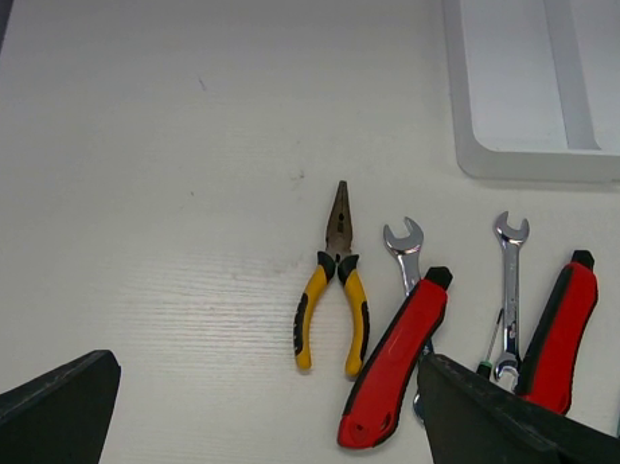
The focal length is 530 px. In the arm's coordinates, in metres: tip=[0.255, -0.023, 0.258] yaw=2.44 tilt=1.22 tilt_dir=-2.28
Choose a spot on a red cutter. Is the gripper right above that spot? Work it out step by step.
Red cutter: at (394, 365)
Where the gripper would land: (268, 441)
Gap right in the image ~ 0.089 m
Gap up in the image ~ 0.051 m
Image right, in the arm's axes = (cos(yaw), sin(yaw)) = (cos(2.44), sin(2.44)) = (-0.764, 0.645)
Image up, in the arm's axes = (-sin(yaw), cos(yaw)) = (-0.645, -0.764)
Move = gap right * image right + gap up * image up = 0.089 * (-0.764, 0.645) + 0.051 * (-0.645, -0.764) = (-0.101, 0.018) m
Goal = tip + move = (0.255, -0.023) + (-0.101, 0.018) = (0.154, -0.005) m
Distance to move = sqrt((-0.101)**2 + 0.018**2) = 0.103 m
Lined up (within 0.02 m)? 0.103 >= 0.02, so no
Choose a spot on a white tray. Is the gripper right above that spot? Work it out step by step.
White tray: at (534, 166)
Where the gripper would land: (268, 441)
Gap right in the image ~ 0.217 m
Gap up in the image ~ 0.221 m
Image right, in the arm's axes = (cos(yaw), sin(yaw)) = (cos(2.44), sin(2.44)) = (-0.764, 0.645)
Image up, in the arm's axes = (-sin(yaw), cos(yaw)) = (-0.645, -0.764)
Move = gap right * image right + gap up * image up = 0.217 * (-0.764, 0.645) + 0.221 * (-0.645, -0.764) = (-0.308, -0.029) m
Goal = tip + move = (0.255, -0.023) + (-0.308, -0.029) = (-0.053, -0.052) m
Distance to move = sqrt((-0.308)**2 + (-0.029)**2) = 0.309 m
Lined up (within 0.02 m)? 0.309 >= 0.02, so no
